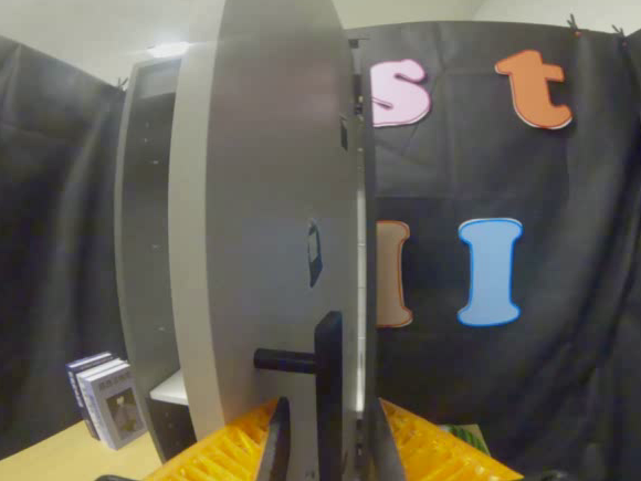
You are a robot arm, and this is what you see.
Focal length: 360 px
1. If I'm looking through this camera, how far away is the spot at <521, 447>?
0.793 meters
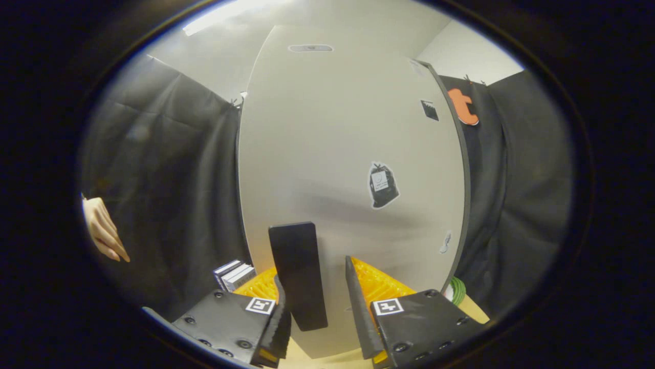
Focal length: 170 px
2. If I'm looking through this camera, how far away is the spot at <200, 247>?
0.547 meters
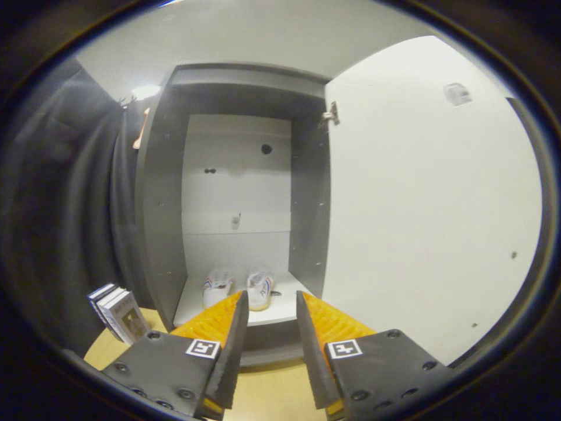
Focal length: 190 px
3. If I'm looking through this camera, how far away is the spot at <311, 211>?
0.475 meters
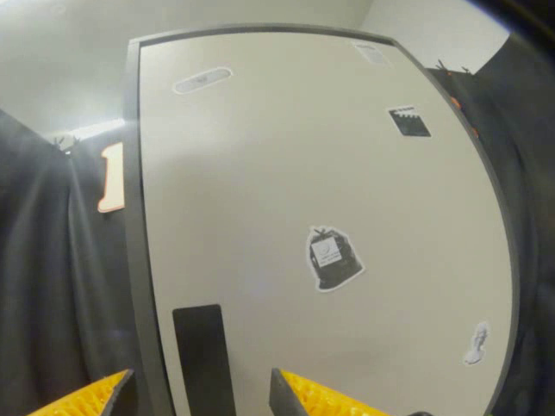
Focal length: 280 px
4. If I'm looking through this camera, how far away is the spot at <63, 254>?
0.731 meters
